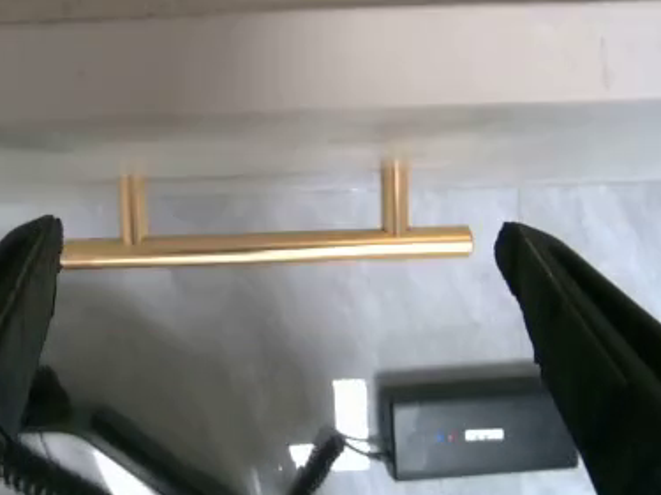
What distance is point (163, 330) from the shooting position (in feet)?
2.010

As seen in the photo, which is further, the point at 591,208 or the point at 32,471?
the point at 591,208

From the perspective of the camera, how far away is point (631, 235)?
0.690 m

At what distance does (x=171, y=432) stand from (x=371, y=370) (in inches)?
9.05

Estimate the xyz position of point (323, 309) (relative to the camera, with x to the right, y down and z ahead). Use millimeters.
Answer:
(-10, 67, 633)

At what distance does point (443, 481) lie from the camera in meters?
0.637

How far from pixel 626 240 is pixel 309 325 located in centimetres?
36.3

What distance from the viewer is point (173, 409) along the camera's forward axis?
61.7 cm

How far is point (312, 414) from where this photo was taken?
0.638 m

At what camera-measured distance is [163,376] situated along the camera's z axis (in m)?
0.614

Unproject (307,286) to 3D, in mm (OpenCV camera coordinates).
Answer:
(-27, 42, 632)

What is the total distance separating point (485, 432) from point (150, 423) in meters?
0.352

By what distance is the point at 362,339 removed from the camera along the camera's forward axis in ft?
2.100

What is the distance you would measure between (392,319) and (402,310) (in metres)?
0.015

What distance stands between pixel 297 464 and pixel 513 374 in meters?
0.259

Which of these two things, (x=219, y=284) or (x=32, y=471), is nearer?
(x=32, y=471)

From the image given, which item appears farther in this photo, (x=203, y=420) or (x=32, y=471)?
(x=203, y=420)

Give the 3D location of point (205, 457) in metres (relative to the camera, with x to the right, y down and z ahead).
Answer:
(-0.139, 0.234, 0.626)

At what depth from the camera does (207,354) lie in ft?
2.031

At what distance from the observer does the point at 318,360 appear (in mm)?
635

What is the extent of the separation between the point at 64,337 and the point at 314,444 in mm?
301
